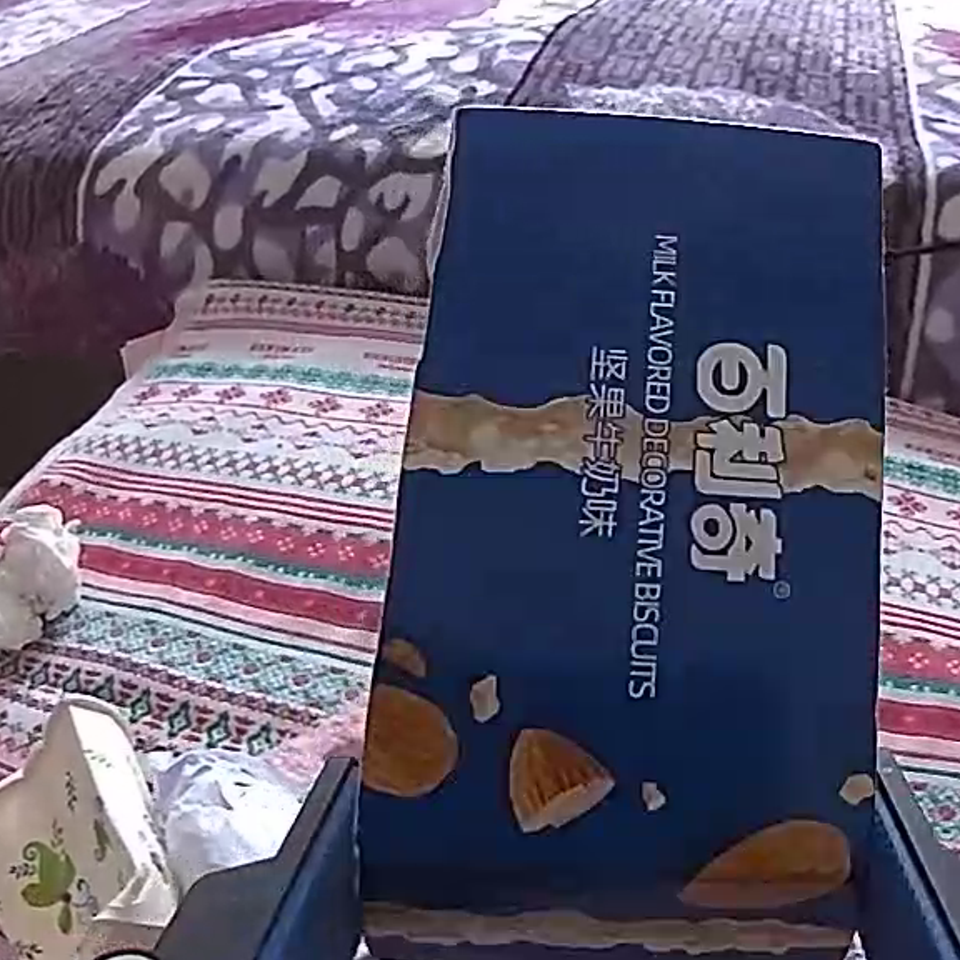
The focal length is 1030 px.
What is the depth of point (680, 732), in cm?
10.2
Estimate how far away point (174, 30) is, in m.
0.799
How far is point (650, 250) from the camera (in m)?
0.114
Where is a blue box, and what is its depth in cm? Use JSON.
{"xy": [625, 699], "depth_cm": 10.3}
